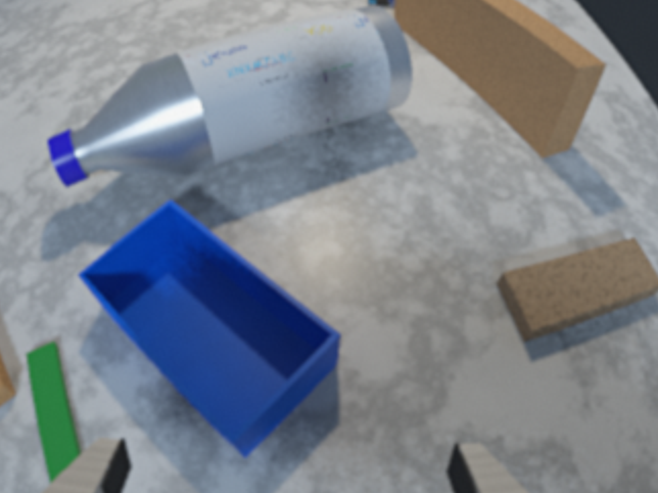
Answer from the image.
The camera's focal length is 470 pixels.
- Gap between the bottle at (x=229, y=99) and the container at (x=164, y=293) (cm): 2.4
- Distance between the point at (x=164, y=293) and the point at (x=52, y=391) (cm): 7.0
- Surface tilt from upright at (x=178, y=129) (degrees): 22
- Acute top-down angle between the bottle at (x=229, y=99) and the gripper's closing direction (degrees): 24
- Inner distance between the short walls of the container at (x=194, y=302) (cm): 9.8
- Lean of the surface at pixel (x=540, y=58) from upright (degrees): 0
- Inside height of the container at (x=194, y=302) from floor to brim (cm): 2.7
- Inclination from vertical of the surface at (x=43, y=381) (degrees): 90
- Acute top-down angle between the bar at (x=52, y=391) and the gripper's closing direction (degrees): 65
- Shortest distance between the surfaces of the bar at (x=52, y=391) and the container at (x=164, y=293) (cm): 2.9
